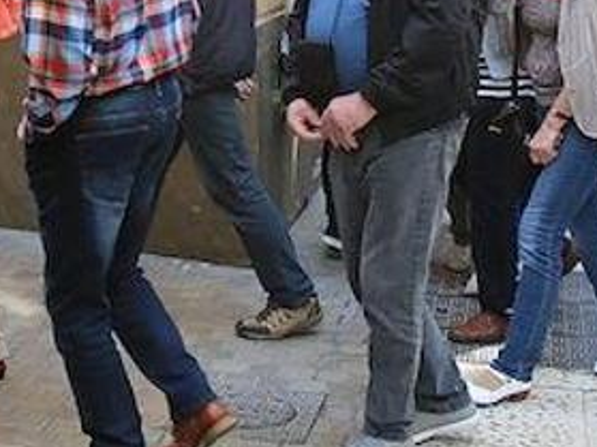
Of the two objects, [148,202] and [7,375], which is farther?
[7,375]

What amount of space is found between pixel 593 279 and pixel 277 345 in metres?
1.24

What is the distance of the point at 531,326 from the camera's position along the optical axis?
16.9 ft

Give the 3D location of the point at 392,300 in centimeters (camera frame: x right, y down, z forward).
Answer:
(27, 22, 437)

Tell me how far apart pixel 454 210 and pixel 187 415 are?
2.65 metres

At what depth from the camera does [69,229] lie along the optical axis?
4.09 metres

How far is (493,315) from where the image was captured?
594cm

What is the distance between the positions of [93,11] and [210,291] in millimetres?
2707

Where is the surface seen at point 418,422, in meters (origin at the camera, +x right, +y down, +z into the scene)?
(0.38, 0.63, 4.81)

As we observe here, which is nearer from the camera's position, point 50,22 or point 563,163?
point 50,22

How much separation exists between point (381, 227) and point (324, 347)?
1.57 meters

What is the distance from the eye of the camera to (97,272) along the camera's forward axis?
163 inches

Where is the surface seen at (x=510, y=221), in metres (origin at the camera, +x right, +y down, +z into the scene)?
(0.82, -0.01, 5.84)

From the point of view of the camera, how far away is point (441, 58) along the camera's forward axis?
410 cm

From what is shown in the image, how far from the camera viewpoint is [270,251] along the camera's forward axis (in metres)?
5.86

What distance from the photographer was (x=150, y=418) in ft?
16.7

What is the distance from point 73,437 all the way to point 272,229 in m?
1.33

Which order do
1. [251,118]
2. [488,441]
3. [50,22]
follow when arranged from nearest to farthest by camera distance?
1. [50,22]
2. [488,441]
3. [251,118]

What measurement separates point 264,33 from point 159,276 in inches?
51.1

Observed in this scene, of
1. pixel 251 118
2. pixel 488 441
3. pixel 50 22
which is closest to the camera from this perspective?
pixel 50 22

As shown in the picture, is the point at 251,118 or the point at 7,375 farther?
the point at 251,118

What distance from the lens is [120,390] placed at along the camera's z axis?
430cm

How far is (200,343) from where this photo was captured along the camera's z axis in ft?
19.2
